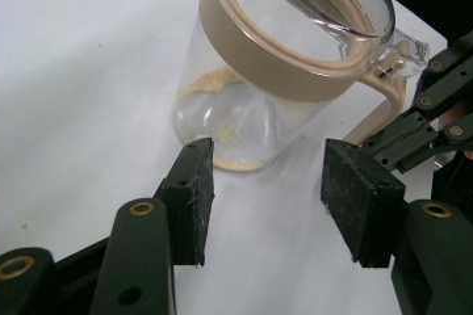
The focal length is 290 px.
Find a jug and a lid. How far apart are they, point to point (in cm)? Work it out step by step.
Jug: at (281, 53), depth ≈ 10.1 cm
Lid: at (301, 45), depth ≈ 10.5 cm
Difference across the image ≈ 0.9 cm
Depth difference = 10.5 − 10.1 = 0.4 cm
Total distance = √(difference across the image² + depth difference²) = √(0.9² + 0.4²) = 1.0 cm
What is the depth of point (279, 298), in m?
0.155
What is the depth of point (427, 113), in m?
0.146
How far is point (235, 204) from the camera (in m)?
0.171
